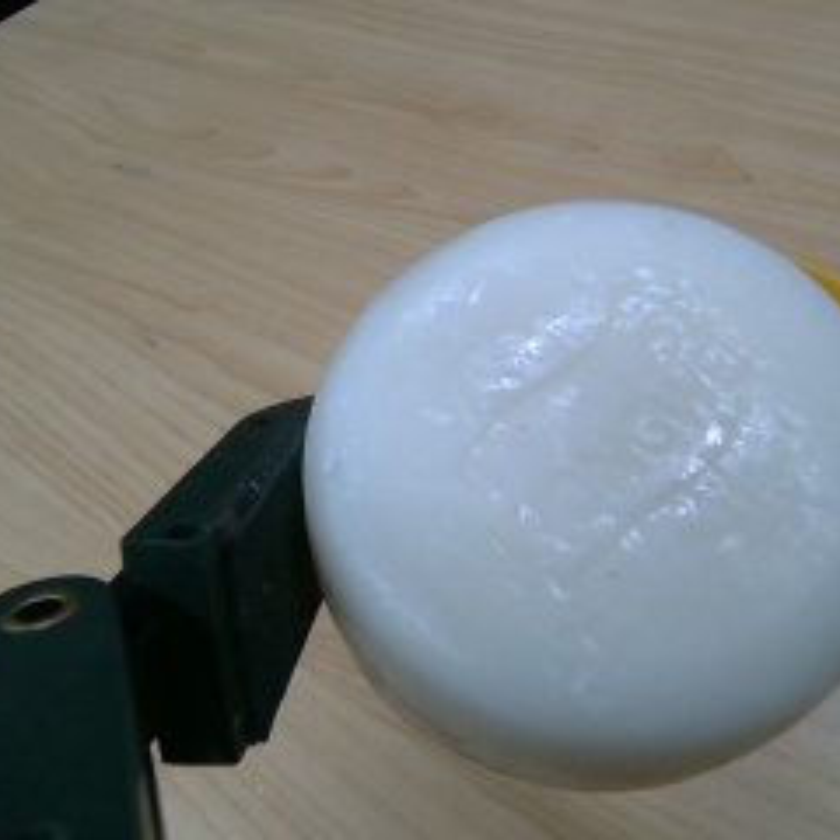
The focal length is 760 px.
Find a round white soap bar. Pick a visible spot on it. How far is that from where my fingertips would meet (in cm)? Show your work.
Where the fingertips would meet: pixel (587, 464), depth ≈ 11.2 cm
Round white soap bar: pixel (607, 446), depth ≈ 7.6 cm
Forward = object depth - fingertip depth = 7.6 - 11.2 = -3.6 cm
Right of the fingertips ≈ -0.1 cm
Down from the fingertips ≈ -0.4 cm
Distance = sqrt(forward^2 + right^2 + down^2) = sqrt((-3.6)^2 + (-0.1)^2 + (-0.4)^2) = 3.6 cm
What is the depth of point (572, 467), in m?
0.075
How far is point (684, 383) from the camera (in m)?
0.078
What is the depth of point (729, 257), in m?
0.086
